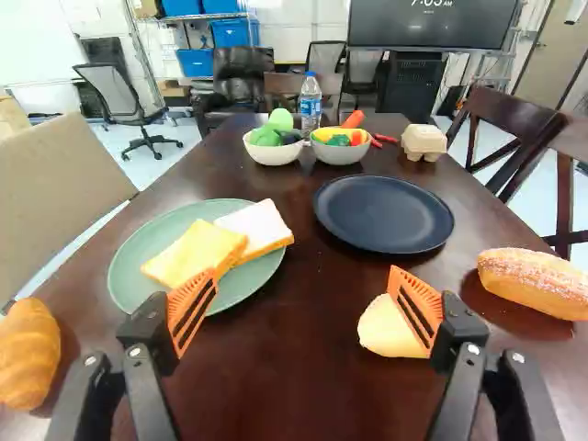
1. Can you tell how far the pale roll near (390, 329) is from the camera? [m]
Around 0.210 m.
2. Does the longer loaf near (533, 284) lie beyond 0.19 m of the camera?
Yes
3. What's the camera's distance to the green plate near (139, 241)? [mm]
Close to 356 mm.
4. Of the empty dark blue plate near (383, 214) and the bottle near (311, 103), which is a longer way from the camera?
The bottle is farther.
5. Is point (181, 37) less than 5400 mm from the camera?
Yes
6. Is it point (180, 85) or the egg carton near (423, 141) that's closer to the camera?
The egg carton near (423, 141) sits closer.
